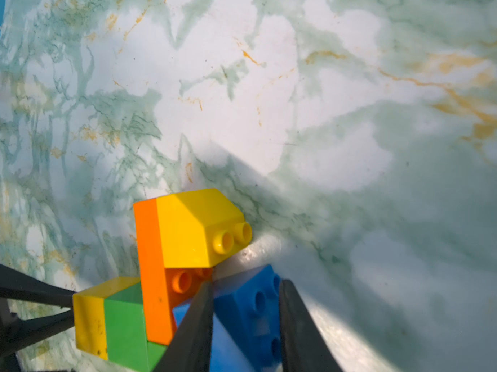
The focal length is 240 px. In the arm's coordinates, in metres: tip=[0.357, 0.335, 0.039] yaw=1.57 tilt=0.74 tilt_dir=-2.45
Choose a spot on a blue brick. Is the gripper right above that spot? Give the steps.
Blue brick: at (250, 305)
Going straight down, the gripper lands at: (240, 294)
Offset right in the image ≈ 0.005 m
Offset up in the image ≈ -0.001 m
Image right, in the arm's axes = (cos(yaw), sin(yaw)) = (cos(1.57), sin(1.57)) = (0.001, 1.000)
Image up, in the arm's axes = (-sin(yaw), cos(yaw)) = (-1.000, 0.001)
Move = offset right × image right + offset up × image up = 0.005 × (0.001, 1.000) + (-0.001) × (-1.000, 0.001) = (0.001, 0.005) m
New position = tip + move = (0.357, 0.335) + (0.001, 0.005) = (0.358, 0.340) m
Distance to move = √(0.001² + 0.005²) = 0.005 m
Lined up (within 0.02 m)? 0.005 < 0.02, so yes
